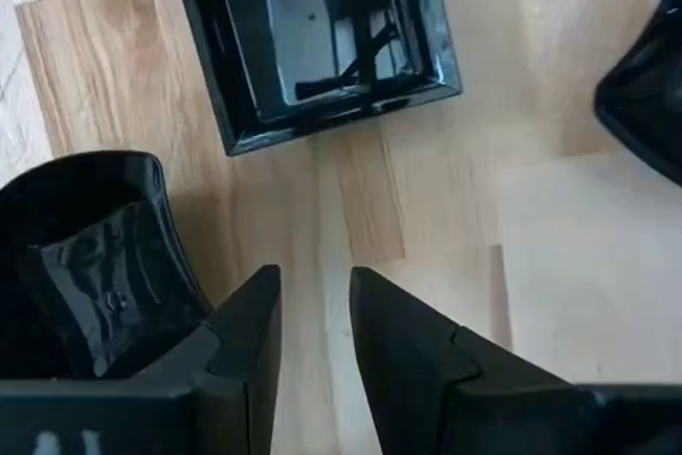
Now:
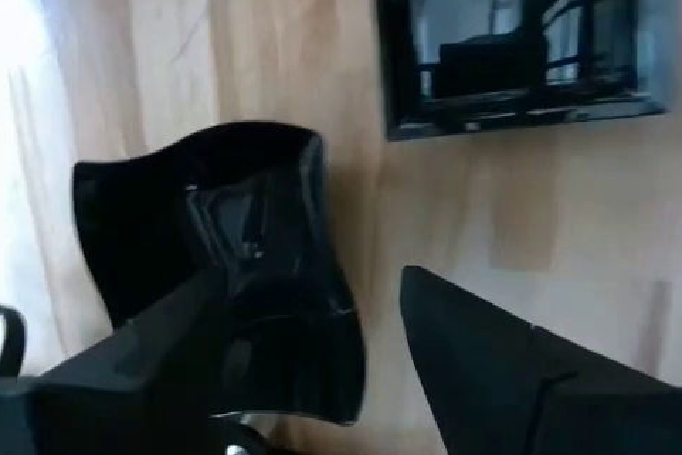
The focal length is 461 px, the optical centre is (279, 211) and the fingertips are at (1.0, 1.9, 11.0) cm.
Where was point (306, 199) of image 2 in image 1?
[164, 231]
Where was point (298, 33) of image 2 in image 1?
[125, 63]
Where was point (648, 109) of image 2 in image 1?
[450, 92]
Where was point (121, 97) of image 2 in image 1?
out of view
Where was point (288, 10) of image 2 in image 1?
[111, 42]
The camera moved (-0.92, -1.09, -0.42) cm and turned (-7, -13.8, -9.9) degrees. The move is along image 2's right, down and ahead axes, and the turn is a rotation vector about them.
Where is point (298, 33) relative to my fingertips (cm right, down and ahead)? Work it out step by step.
Match in image 1: (125, 63)
Lens distortion: small
With the camera's turn undone = (125, 63) rotated by (7, 13.8, 9.9) degrees = (269, -9)
Shift in y = -9 - 33 = -42 px
Pixels from centre = -9 - 211 = -220 px
Depth = (focal length * move down - pixels from centre * move ahead) / shift = (461 * (-1.09) - (-220) * (-0.42)) / (-42) = (-502.49 - 92.4) / (-42) = -594.89 / (-42) = 14.2 cm
Right of the camera = (x - centre x) * depth / focal length = (298 - 279) * 14.2 / 461 = 0.6 cm
Down from the camera = (y - centre y) * depth / focal length = (33 - 211) * 14.2 / 461 = -5.5 cm
From the fingertips = (right, down, depth) - fingertips = (0.6, -5.5, 14.2) - (1.0, 1.9, 11.0) = (-0.4, -7.4, 3.2) cm
Would closing now pinch that exact spot? no
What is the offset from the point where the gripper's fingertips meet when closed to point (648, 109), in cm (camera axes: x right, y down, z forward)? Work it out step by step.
Match in image 1: (450, 92)
Lens distortion: small
With the camera's turn undone = (450, 92) rotated by (7, 13.8, 9.9) degrees = (630, 56)
Shift in y = 56 - 109 = -53 px
Pixels from centre = 56 - 211 = -155 px
Depth = (focal length * move down - pixels from centre * move ahead) / shift = (461 * (-1.09) - (-155) * (-0.42)) / (-53) = (-502.49 - 65.1) / (-53) = -567.59 / (-53) = 10.7 cm
Right of the camera = (x - centre x) * depth / focal length = (648 - 279) * 10.7 / 461 = 8.6 cm
Down from the camera = (y - centre y) * depth / focal length = (109 - 211) * 10.7 / 461 = -2.4 cm
From the fingertips = (right, down, depth) - fingertips = (8.6, -2.4, 10.7) - (1.0, 1.9, 11.0) = (7.6, -4.3, -0.3) cm
Would closing now pinch that exact spot? no
